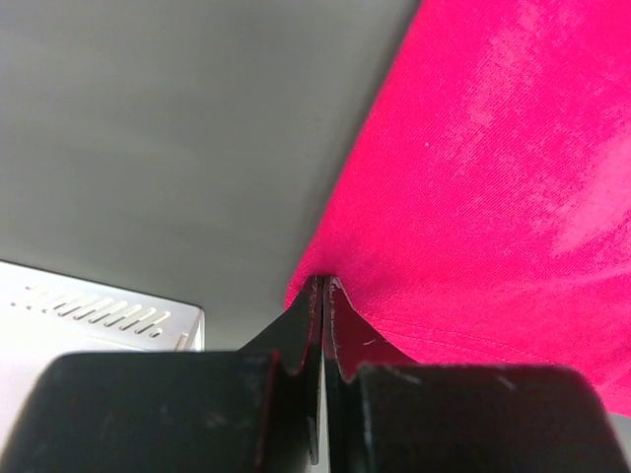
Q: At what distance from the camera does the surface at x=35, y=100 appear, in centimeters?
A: 11.5 cm
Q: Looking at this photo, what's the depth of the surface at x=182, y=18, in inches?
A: 3.7 in
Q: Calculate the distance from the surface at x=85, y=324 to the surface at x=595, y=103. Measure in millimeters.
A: 189 mm
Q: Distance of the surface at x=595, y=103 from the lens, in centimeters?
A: 9.8 cm
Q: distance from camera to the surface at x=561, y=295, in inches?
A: 5.5 in
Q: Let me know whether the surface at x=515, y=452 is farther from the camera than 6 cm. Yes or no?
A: no
